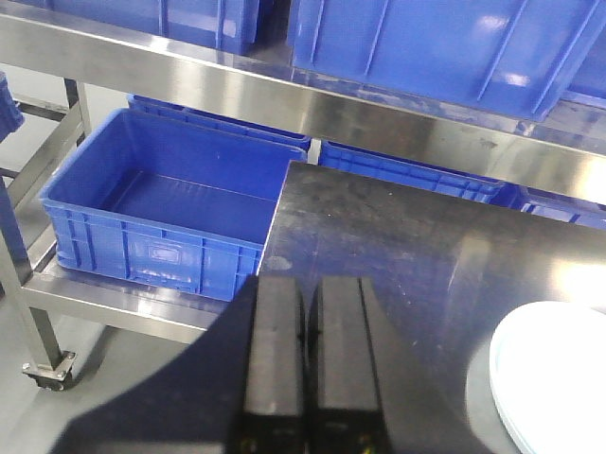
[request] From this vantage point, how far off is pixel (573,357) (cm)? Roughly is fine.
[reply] ~42 centimetres
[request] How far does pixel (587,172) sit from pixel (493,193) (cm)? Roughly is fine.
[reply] ~40 centimetres
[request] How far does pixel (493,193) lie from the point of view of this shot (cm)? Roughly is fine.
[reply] ~90 centimetres
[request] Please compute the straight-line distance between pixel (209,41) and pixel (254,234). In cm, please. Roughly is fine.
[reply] ~56 centimetres
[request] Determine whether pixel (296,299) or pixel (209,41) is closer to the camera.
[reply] Pixel (296,299)
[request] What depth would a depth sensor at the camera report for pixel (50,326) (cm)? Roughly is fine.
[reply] ~99 centimetres
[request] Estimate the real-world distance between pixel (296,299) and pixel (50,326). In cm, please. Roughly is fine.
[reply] ~104 centimetres
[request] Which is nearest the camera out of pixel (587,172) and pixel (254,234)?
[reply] Pixel (587,172)
